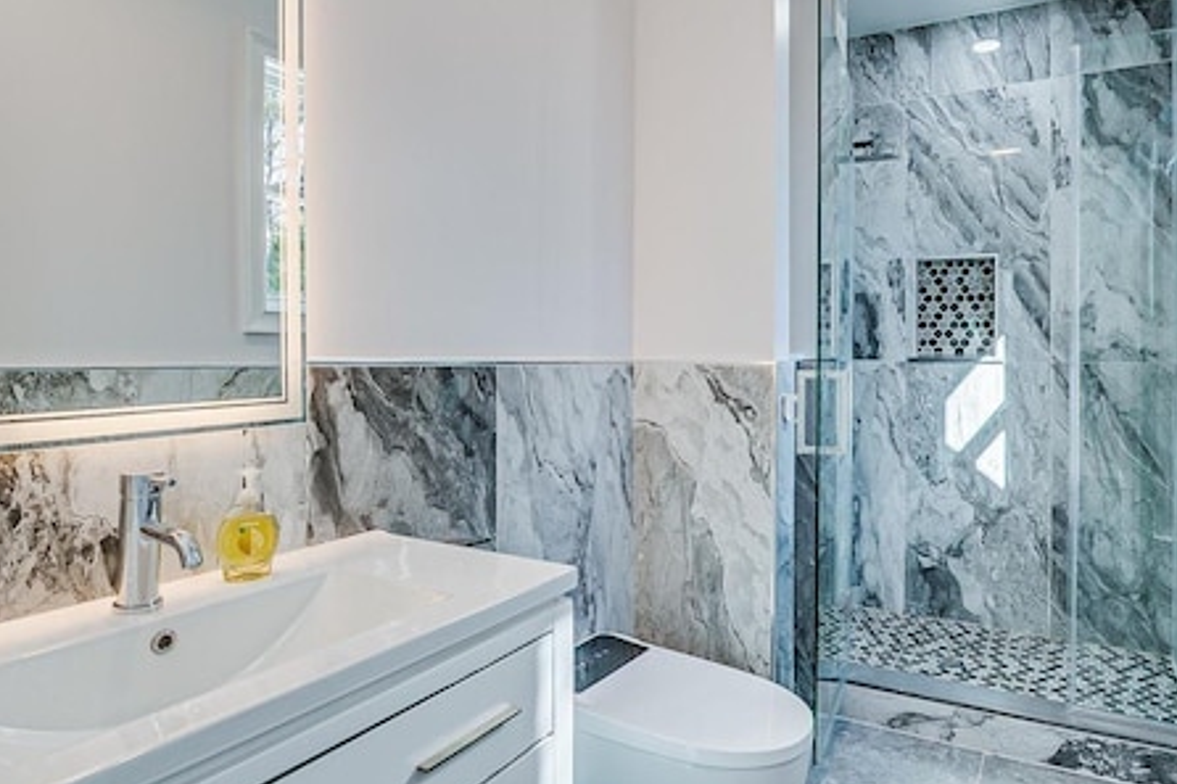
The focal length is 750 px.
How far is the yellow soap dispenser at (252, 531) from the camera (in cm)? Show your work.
Edges: (247, 466), (246, 582)
Real size ~ 16.7 cm
Size in the image = sqrt((247 - 246)**2 + (582 - 466)**2) = 116 px
Distance = focal length * real size / size in the image = 750 * 16.7 / 116 = 108.0 cm
